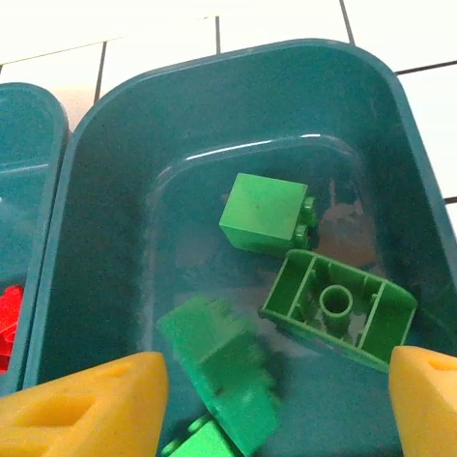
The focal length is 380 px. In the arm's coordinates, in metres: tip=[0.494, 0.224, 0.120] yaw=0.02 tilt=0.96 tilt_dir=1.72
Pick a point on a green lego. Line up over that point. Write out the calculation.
Green lego: at (269, 214)
Spot straight below the gripper: (313, 398)
Gap right in the picture ≈ -0.013 m
Gap up in the picture ≈ 0.081 m
Picture right, in the arm's axes = (cos(yaw), sin(yaw)) = (cos(0.02), sin(0.02)) = (1.000, 0.020)
Picture up, in the arm's axes = (-sin(yaw), cos(yaw)) = (-0.020, 1.000)
Move = gap right · picture right + gap up · picture up = -0.013 · (1.000, 0.020) + 0.081 · (-0.020, 1.000) = (-0.015, 0.081) m
New position = tip + move = (0.494, 0.224) + (-0.015, 0.081) = (0.479, 0.305) m
Length of the move = √((-0.015)² + 0.081²) = 0.082 m
Lined up before the move (within 0.02 m)? 0.082 ≥ 0.02, so no
